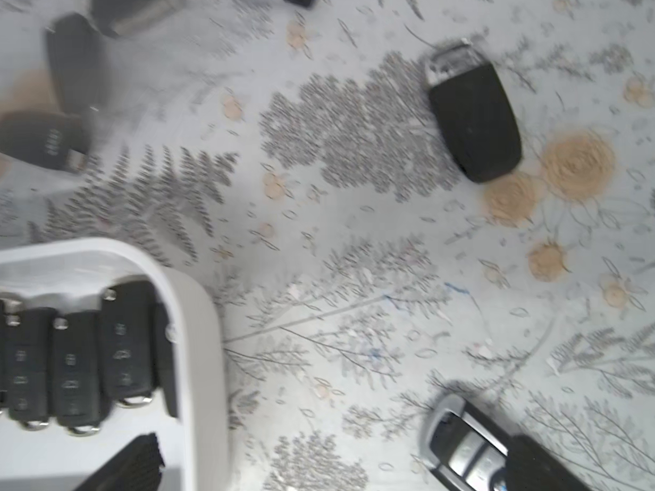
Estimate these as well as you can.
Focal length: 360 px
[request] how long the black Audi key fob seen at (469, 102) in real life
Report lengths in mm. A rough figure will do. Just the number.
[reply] 77
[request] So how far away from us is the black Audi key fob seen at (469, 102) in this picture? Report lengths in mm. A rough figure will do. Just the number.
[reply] 204
